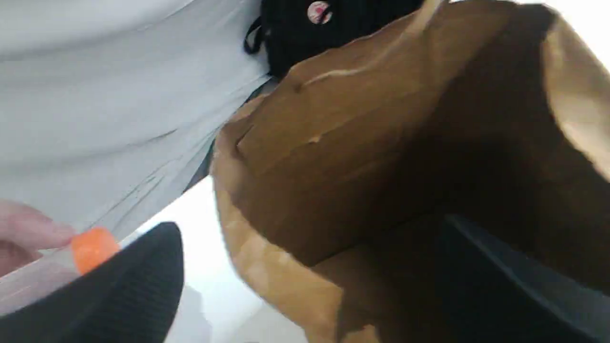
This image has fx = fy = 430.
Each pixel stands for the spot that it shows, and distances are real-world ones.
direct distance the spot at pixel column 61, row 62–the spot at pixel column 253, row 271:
0.983 m
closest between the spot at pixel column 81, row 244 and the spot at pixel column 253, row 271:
the spot at pixel column 253, row 271
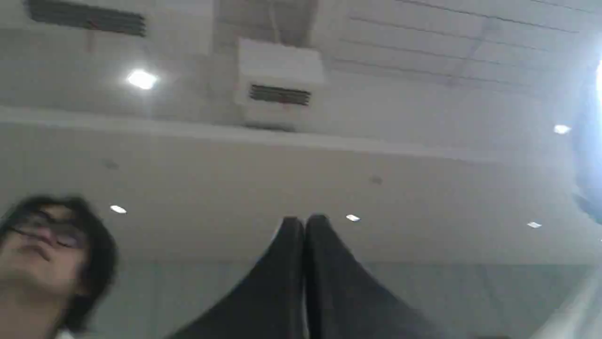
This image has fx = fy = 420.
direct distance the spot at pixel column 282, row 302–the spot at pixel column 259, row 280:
0.010 m
